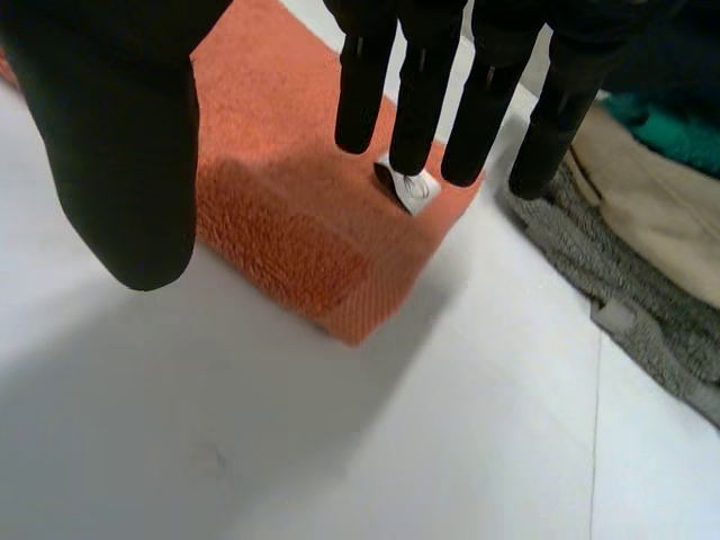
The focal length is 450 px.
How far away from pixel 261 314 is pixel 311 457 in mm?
47

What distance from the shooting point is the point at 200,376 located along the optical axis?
123mm

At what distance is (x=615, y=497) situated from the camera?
17.8 centimetres

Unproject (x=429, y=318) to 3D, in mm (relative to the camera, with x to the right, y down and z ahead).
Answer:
(31, 22, 188)

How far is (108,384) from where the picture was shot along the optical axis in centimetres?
11.0

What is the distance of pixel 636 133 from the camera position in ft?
0.733

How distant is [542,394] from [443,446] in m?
0.069

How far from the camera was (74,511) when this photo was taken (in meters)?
0.092

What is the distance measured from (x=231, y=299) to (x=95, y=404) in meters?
0.049

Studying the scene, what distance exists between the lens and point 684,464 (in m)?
0.217

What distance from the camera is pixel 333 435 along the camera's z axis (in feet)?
0.433

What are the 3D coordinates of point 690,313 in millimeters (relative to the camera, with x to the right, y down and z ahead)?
(186, 26, 244)

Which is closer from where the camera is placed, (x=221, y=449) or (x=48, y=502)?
(x=48, y=502)

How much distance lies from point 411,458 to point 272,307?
0.066 metres

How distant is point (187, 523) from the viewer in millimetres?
100

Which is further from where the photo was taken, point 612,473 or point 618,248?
point 618,248

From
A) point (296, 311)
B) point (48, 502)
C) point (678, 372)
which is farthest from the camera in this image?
point (678, 372)
